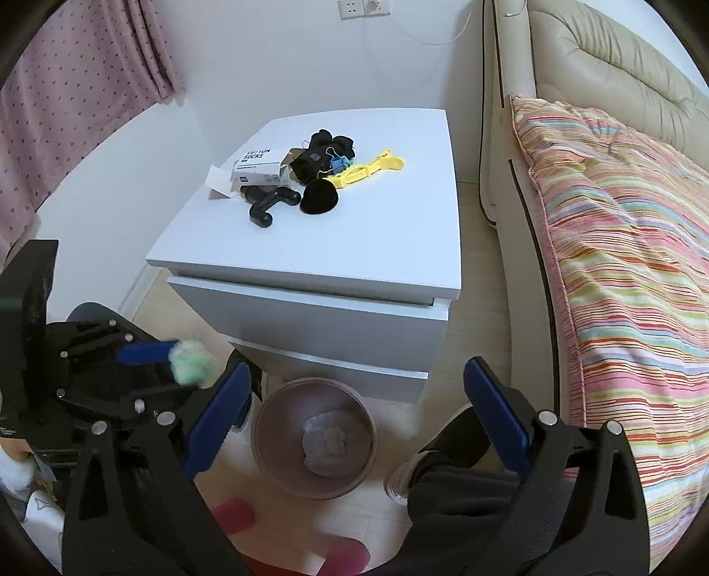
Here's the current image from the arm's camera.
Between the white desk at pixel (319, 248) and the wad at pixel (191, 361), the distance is 134 mm.
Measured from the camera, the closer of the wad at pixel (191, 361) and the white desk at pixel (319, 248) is the wad.
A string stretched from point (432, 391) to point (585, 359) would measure 409 mm.
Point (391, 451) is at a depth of 515 mm.
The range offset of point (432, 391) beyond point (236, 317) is 251 mm.
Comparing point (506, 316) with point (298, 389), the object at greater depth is point (506, 316).
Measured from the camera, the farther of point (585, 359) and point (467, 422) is point (467, 422).
